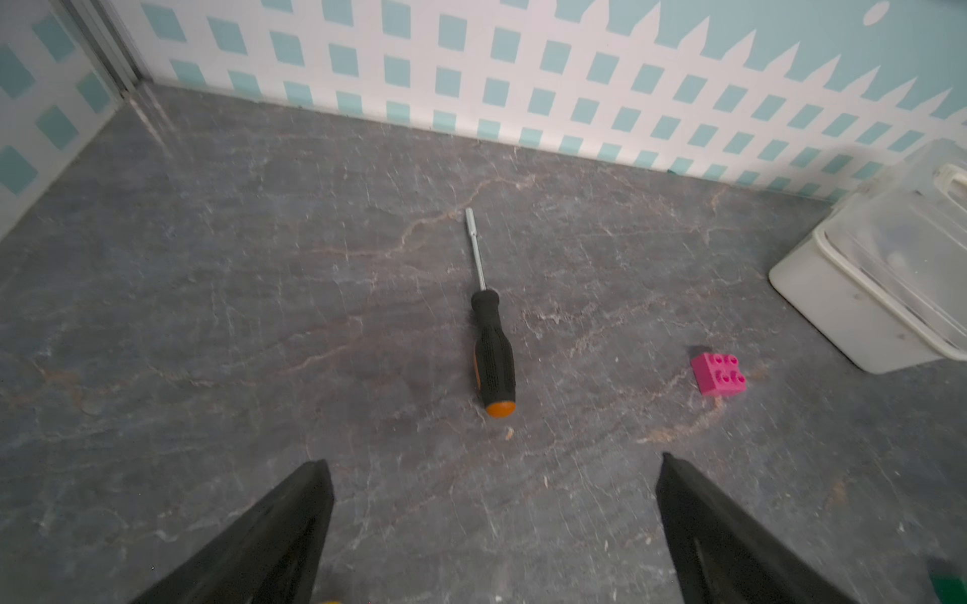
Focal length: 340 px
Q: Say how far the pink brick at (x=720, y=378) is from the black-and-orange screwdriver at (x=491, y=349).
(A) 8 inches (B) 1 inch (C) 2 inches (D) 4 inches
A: (A)
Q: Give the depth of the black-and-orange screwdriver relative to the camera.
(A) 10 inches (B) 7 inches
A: (A)
